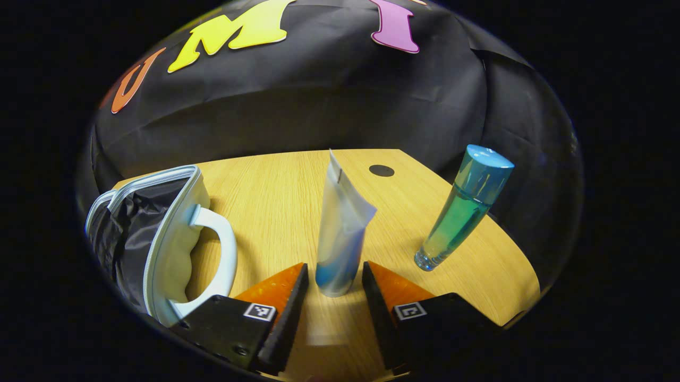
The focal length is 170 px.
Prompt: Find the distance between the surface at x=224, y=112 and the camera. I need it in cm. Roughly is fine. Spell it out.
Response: Twenty-eight centimetres

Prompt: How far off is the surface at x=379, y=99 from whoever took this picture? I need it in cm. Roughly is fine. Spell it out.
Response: Thirty-five centimetres

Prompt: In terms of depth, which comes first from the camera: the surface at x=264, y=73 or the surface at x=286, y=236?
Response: The surface at x=286, y=236

